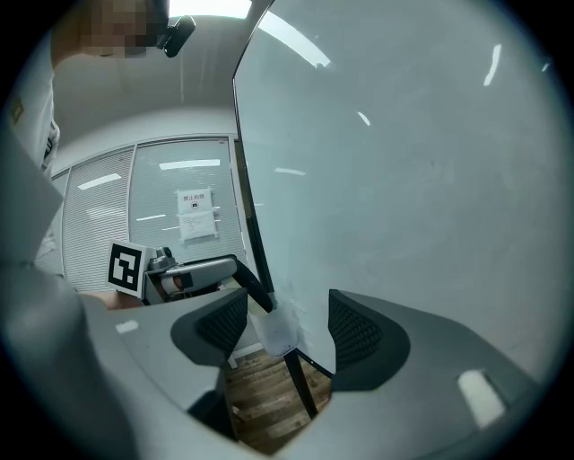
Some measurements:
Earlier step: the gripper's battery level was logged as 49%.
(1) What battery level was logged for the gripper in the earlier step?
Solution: The gripper's battery level was logged as 49%.
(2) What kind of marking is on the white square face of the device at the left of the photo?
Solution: A black-and-white fiducial marker
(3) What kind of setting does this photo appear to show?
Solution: It shows an indoor room, like an office, with glass partitions, blinds and a wood-look floor.
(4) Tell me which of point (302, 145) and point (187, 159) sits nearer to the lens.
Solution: point (302, 145)
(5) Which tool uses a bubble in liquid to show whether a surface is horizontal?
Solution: A spirit level
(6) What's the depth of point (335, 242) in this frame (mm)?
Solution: 132
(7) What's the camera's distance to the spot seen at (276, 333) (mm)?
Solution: 189
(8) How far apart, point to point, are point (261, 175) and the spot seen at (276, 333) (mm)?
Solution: 280
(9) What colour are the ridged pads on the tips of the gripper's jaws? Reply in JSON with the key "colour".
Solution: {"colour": "black"}
